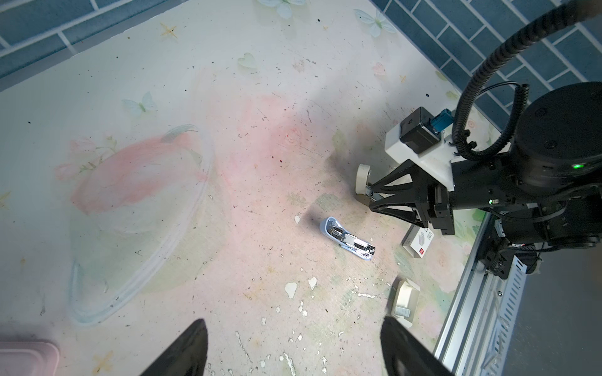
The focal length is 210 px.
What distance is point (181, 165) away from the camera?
31.7 cm

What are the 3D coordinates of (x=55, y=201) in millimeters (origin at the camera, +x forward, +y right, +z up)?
(266, -299, 5)

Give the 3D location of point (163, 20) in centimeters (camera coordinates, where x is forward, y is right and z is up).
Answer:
(37.0, -22.6, 30.2)

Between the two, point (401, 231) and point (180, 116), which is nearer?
point (180, 116)

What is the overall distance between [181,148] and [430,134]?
1.078ft

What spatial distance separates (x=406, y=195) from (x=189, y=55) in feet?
1.349

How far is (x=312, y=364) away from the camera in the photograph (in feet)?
0.971

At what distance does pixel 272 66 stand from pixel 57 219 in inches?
15.43

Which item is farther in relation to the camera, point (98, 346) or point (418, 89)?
point (418, 89)

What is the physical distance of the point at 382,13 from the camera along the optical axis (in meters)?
0.590

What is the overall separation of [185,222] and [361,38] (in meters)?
0.531

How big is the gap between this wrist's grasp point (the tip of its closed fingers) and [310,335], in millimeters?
247

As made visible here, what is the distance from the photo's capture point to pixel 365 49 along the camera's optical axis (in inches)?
19.14

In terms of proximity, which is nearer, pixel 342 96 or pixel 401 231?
pixel 401 231

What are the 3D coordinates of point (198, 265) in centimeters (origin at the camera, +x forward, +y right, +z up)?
(29.0, -13.0, -7.7)

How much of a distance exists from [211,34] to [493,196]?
0.490 meters

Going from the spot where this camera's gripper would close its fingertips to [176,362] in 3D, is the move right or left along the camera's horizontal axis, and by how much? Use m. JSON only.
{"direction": "left", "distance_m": 0.037}

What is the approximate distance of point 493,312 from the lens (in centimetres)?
39.7

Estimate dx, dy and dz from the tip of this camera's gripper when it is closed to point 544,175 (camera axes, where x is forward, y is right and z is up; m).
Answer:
(0.078, 0.205, 0.074)

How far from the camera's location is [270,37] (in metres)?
0.422

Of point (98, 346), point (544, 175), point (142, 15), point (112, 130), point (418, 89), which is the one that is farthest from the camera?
point (418, 89)

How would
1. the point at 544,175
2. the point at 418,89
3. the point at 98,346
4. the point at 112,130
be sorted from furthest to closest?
the point at 418,89 → the point at 112,130 → the point at 98,346 → the point at 544,175

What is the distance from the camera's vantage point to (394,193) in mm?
304

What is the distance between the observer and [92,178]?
0.283 metres

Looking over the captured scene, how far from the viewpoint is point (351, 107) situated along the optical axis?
431 mm

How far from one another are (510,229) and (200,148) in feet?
1.918

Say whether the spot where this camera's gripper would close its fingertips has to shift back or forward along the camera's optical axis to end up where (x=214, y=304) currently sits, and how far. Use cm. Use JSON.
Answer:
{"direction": "forward", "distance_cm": 19.0}
